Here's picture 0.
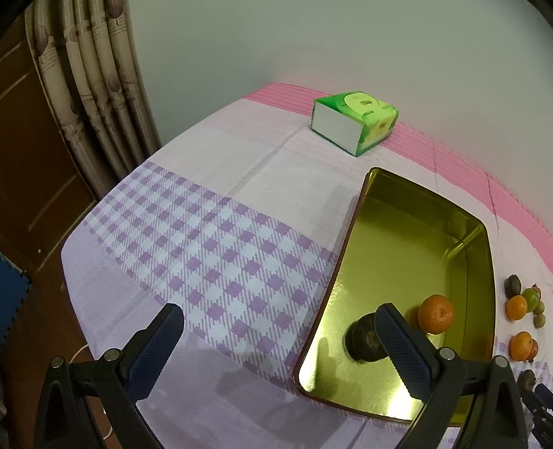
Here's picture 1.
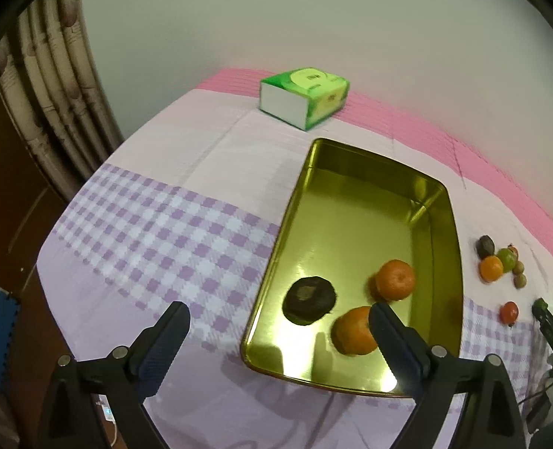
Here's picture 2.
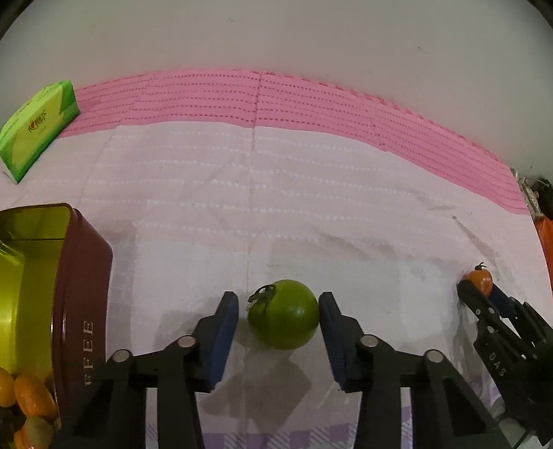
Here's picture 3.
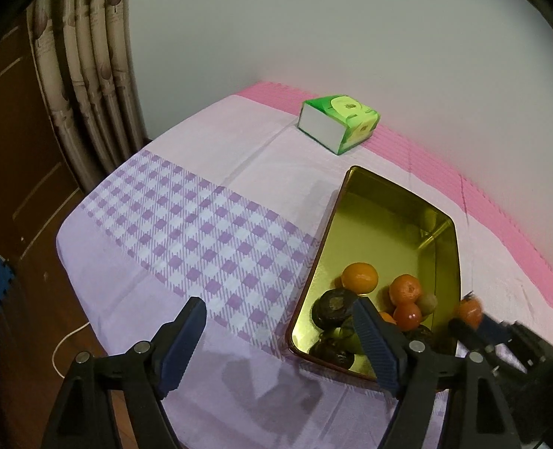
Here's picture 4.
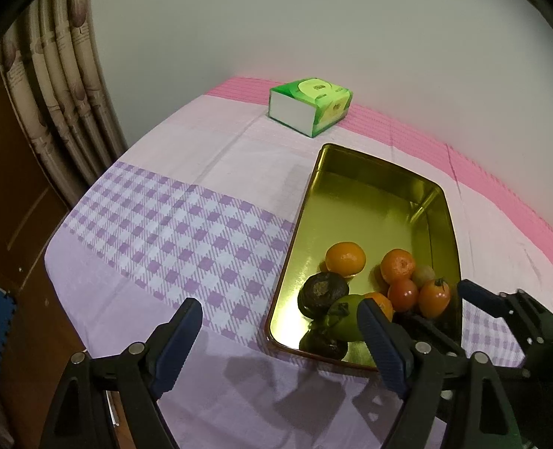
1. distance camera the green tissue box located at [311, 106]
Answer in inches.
about 12.3 in
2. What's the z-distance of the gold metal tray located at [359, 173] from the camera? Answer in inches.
about 11.1 in
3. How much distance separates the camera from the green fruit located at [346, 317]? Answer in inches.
about 5.6 in
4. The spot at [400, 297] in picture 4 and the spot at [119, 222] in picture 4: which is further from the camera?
the spot at [119, 222] in picture 4
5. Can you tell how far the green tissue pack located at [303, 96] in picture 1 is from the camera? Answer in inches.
about 11.2 in
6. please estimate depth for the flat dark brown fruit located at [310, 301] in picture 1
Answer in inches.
about 6.4 in
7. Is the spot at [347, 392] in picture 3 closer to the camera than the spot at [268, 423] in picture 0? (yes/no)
no
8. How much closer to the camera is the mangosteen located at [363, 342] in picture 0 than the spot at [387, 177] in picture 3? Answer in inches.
8.2 in
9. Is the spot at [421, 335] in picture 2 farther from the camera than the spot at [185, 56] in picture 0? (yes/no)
no
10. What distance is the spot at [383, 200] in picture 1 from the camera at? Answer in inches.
about 10.1 in
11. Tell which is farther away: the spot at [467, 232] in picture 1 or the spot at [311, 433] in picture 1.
the spot at [467, 232] in picture 1
